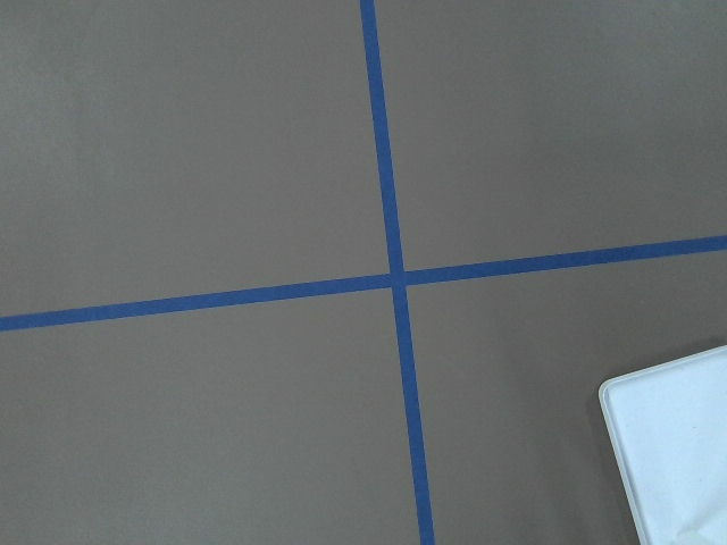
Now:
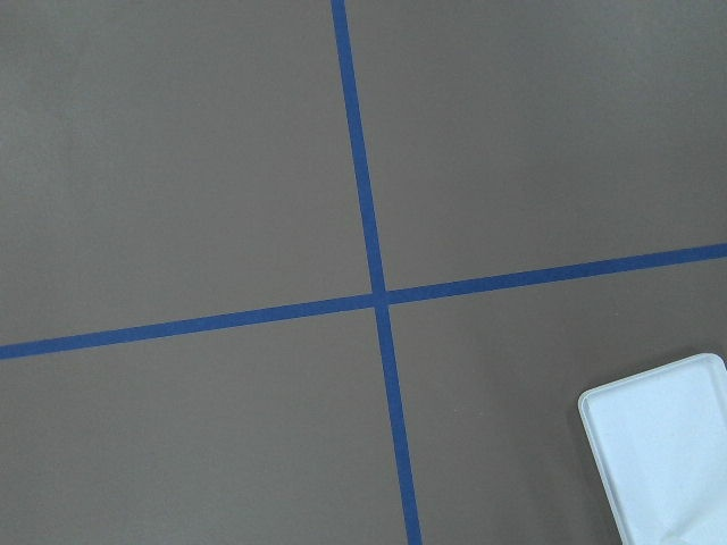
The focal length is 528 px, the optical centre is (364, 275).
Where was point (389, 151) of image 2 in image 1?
[411, 126]
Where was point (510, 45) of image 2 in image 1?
[542, 18]
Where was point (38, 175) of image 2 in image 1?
[45, 140]
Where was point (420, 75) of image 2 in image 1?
[447, 47]
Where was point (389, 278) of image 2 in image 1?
[407, 258]
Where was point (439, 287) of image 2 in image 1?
[459, 269]
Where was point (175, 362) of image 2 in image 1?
[184, 338]
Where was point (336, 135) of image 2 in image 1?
[357, 107]
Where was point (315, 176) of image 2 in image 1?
[334, 150]
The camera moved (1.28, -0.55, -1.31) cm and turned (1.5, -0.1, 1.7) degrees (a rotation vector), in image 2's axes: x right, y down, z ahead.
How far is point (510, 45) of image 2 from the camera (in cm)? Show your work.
Match in image 1: (542, 18)
Lens distortion: small
Without the rotation = (542, 18) rotated by (-1.5, 0.1, -1.7) degrees = (533, 30)
Parallax in x = 533 - 510 = 23 px
Pixels from centre = 533 - 364 = 169 px
Depth = (focal length * move right - pixels from centre * move ahead) / parallax = (528 * 1.28 - 169 * (-1.31)) / 23 = (675.84 - (-221.39)) / 23 = 897.23 / 23 = 39.0 cm
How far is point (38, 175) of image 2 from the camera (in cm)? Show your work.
Match in image 1: (45, 140)
Lens distortion: small
Without the rotation = (45, 140) rotated by (-1.5, 0.1, -1.7) degrees = (45, 164)
Parallax in y = 164 - 175 = -11 px
Pixels from centre = 164 - 275 = -111 px
Depth = (focal length * move down - pixels from centre * move ahead) / parallax = (528 * (-0.55) - (-111) * (-1.31)) / (-11) = (-290.4 - 145.41) / (-11) = -435.81 / (-11) = 39.6 cm
